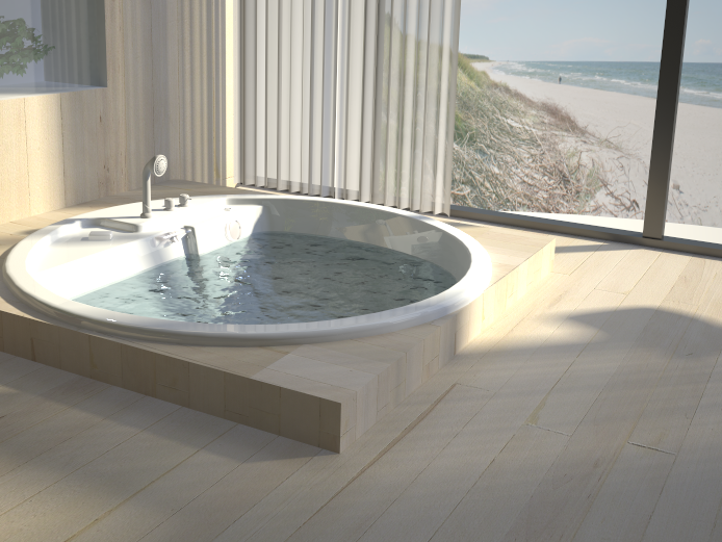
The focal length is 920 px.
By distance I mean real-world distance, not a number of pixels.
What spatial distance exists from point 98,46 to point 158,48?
334 millimetres

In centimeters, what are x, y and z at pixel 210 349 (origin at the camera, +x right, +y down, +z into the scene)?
(-38, 20, 236)

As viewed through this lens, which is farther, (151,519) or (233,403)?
(233,403)

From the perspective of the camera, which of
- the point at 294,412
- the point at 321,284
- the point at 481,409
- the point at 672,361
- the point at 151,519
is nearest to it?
the point at 151,519

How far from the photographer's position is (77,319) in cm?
246

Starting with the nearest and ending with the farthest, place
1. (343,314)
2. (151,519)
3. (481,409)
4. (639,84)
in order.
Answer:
1. (151,519)
2. (481,409)
3. (343,314)
4. (639,84)

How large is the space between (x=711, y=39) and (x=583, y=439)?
475 inches

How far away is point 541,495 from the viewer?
1.99 metres

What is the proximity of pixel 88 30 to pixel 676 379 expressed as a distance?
261 centimetres

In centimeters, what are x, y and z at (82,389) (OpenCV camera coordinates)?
(-72, 31, 240)

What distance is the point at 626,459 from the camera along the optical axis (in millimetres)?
2147

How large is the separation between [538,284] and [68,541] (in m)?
2.02

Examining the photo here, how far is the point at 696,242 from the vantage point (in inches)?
150

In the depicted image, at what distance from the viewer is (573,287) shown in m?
3.32

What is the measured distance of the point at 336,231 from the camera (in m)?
3.78

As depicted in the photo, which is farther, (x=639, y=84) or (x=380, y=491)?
(x=639, y=84)

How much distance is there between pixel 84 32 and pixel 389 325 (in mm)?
2018

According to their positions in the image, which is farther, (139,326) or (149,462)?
(139,326)

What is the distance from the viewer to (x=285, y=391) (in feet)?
7.07

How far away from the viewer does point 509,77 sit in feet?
44.3

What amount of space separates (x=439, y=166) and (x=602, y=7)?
10.1 metres

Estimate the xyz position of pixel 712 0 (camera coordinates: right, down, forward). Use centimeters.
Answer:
(491, -378, 1271)

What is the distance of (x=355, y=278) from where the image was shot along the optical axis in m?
3.28
